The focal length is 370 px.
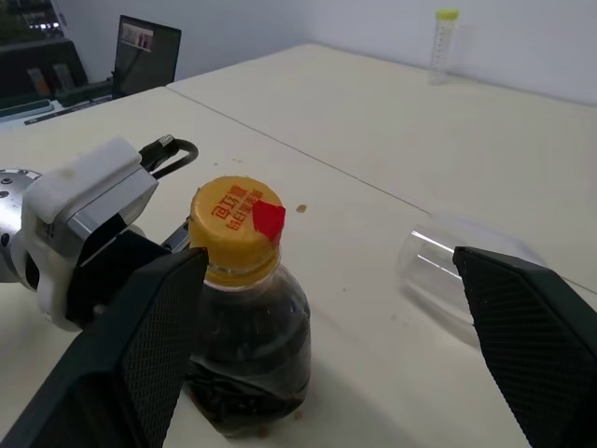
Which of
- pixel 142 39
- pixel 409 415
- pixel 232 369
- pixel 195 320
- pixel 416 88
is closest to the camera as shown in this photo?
pixel 195 320

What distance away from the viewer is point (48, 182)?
12.7 centimetres

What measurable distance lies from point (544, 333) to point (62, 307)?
7.25 inches

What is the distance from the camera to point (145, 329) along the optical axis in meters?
0.065

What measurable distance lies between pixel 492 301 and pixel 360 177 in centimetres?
34.4

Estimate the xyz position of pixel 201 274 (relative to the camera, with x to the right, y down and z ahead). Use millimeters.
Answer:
(-26, 13, 100)

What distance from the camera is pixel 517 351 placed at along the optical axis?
0.075 meters

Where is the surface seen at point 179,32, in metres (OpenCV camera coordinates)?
(-0.255, -0.429, 0.793)

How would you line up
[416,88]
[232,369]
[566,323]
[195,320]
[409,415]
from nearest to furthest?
[566,323], [195,320], [232,369], [409,415], [416,88]

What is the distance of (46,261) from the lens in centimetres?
14.5

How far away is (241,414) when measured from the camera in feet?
0.603

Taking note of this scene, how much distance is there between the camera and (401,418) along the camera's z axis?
0.718 ft

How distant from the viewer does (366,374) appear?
241mm

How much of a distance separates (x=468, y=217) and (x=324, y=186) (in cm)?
15.3

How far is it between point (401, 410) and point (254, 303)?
15.1 centimetres

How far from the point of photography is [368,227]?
0.353 m

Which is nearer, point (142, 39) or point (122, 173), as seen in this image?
point (122, 173)

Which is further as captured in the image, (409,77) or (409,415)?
(409,77)

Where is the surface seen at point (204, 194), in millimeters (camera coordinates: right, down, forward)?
(-28, -10, 113)

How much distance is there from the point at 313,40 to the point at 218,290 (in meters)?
0.844

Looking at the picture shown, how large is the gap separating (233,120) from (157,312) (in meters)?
0.523

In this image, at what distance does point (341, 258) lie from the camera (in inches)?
12.69

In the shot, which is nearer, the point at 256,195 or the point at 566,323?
the point at 566,323
